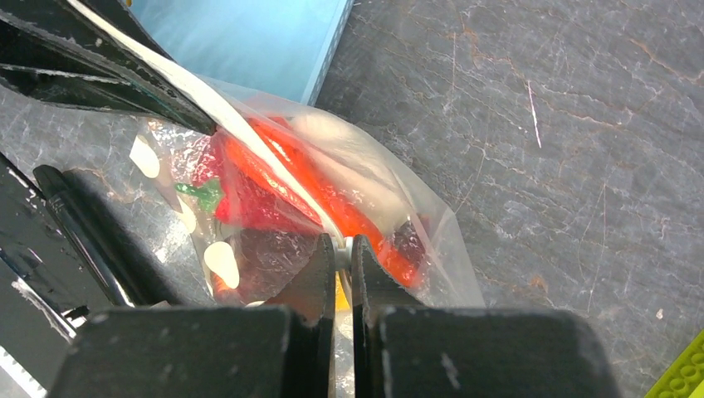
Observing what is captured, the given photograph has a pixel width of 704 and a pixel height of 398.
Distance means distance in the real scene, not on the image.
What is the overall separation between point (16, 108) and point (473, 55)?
0.45 metres

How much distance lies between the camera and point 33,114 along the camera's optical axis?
1.122ft

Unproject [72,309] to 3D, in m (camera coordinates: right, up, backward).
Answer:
(-0.256, -0.101, -0.328)

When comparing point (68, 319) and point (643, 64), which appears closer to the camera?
point (68, 319)

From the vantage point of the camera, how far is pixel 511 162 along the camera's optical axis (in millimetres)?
352

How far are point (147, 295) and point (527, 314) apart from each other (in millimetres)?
344

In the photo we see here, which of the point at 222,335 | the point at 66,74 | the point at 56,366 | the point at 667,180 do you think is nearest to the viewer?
the point at 222,335

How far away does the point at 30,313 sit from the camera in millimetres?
326

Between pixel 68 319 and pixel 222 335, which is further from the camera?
pixel 68 319

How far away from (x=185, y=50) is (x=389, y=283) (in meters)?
0.35

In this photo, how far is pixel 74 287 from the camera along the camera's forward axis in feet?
1.08

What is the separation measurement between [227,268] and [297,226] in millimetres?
52

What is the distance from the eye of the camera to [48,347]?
1.065 feet

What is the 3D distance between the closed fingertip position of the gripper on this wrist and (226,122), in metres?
0.07

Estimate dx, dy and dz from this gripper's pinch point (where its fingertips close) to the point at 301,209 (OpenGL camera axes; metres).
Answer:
(-0.021, 0.012, -0.022)

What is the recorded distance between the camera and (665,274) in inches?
13.76

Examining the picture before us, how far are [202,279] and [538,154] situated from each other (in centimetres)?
34.7

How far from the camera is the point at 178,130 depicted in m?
0.18

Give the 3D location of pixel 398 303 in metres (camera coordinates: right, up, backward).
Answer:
(0.011, -0.023, -0.079)

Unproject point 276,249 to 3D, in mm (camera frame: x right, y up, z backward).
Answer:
(-39, -26, -189)

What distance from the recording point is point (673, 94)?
362 mm

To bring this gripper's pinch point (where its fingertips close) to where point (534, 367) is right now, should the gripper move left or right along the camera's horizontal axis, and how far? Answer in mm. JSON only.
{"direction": "right", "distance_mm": 17}

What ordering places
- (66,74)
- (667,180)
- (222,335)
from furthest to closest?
(667,180) > (66,74) > (222,335)

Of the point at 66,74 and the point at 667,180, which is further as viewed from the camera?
the point at 667,180

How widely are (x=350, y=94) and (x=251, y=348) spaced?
342 mm

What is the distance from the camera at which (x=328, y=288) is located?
0.09 m

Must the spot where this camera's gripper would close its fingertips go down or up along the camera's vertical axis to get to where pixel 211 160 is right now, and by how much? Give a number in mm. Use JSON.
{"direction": "up", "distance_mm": 37}
